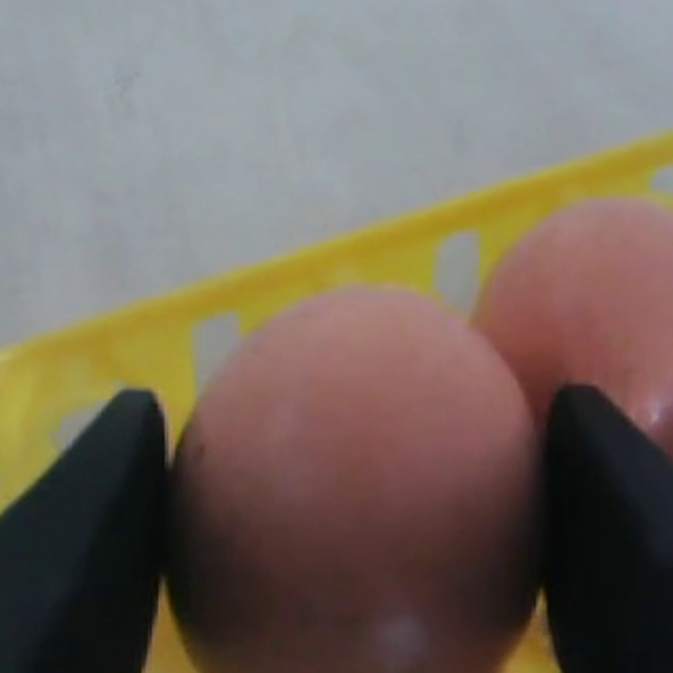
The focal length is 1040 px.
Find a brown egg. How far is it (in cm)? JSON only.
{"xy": [353, 558], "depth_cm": 9.4}
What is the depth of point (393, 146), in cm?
25.2
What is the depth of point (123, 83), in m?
0.263
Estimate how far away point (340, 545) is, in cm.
9.5
